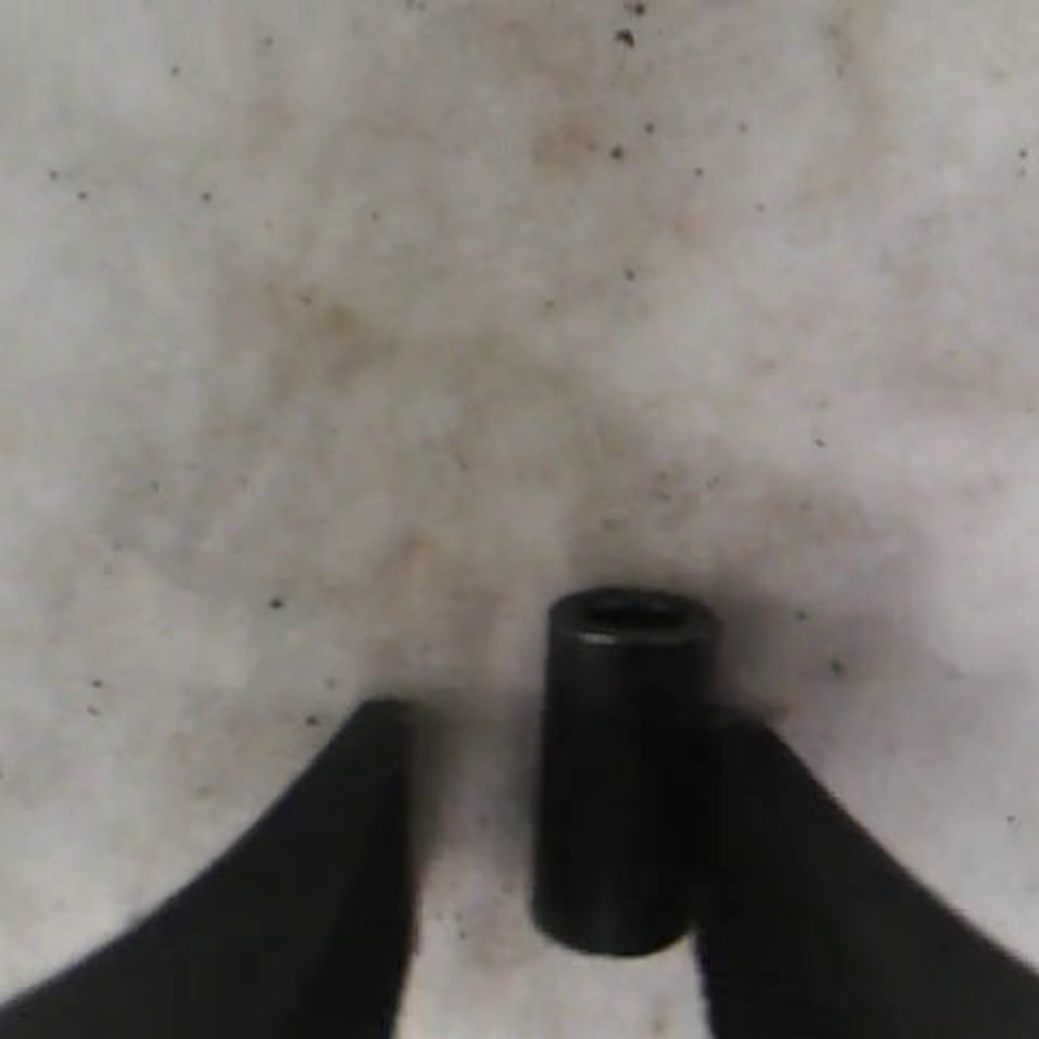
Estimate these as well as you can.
**Can I get the width of the black sleeve at (624, 795)? Give it in cm. Leave out the unit.**
2

**The black sleeve at (624, 795) — how long is it? Give it in cm. Leave out the unit.**
4

**How far from the camera would you say the black sleeve at (624, 795) is? Give it in cm. Leave out the unit.**
11

